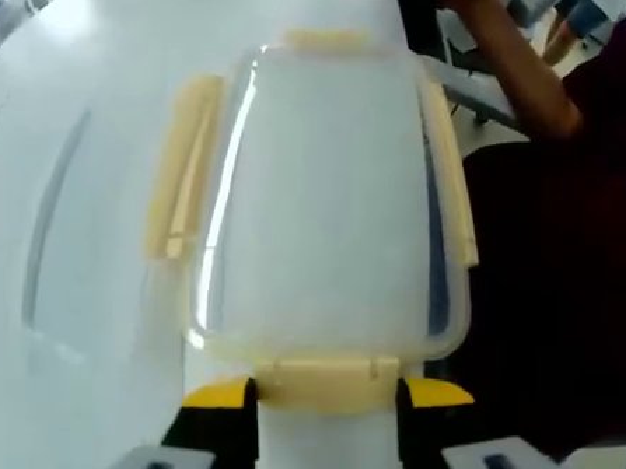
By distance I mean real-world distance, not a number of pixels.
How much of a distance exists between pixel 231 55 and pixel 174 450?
0.23m

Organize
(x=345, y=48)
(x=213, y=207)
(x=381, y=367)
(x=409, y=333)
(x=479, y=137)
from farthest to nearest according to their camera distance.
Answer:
(x=479, y=137) → (x=345, y=48) → (x=213, y=207) → (x=409, y=333) → (x=381, y=367)

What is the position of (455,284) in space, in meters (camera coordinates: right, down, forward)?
(0.071, 0.025, 0.133)

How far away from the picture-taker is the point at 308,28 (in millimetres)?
195

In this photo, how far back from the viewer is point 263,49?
0.19 meters

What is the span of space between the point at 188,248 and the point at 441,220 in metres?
0.13

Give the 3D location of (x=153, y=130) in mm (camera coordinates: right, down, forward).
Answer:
(-107, -70, 168)

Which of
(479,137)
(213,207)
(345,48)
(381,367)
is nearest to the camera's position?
(381,367)

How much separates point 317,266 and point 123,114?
18.4cm

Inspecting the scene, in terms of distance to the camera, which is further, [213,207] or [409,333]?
[213,207]

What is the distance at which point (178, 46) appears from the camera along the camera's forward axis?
197 mm

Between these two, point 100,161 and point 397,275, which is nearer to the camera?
point 397,275

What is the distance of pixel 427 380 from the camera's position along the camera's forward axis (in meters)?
0.10

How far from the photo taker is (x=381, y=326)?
0.13 metres

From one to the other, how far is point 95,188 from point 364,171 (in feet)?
0.57

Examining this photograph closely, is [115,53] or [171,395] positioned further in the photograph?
[115,53]

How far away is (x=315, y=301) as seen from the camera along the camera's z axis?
0.440 feet

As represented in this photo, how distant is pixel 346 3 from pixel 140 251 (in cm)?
26.3

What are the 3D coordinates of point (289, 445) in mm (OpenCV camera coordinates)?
(-12, 100, 113)

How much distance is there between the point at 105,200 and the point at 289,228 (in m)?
0.12

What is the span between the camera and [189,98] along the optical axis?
0.568 feet

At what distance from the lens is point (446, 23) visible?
0.55 metres

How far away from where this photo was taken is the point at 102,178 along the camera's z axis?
0.524 ft
